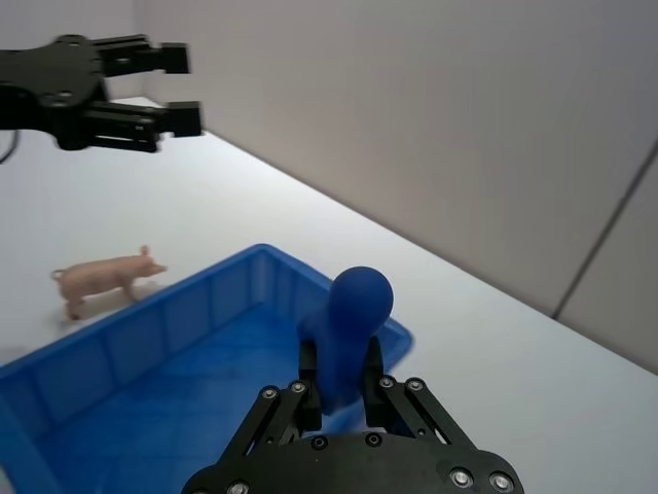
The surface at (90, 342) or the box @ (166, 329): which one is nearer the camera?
The surface at (90, 342) is the nearer one.

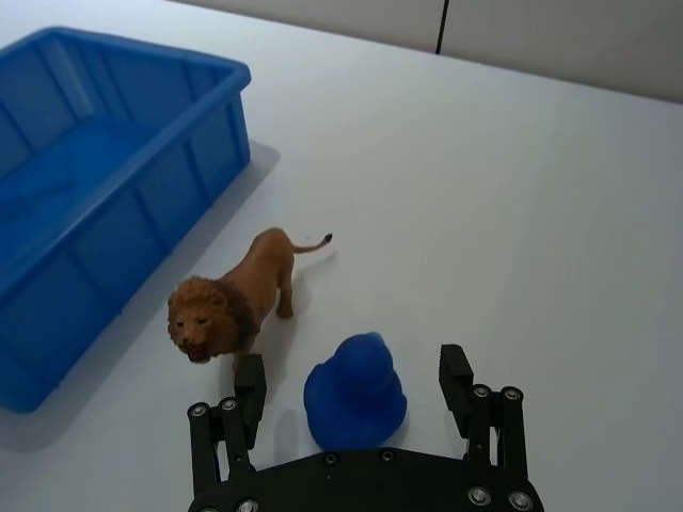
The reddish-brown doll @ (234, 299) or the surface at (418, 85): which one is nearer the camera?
The reddish-brown doll @ (234, 299) is the nearer one.

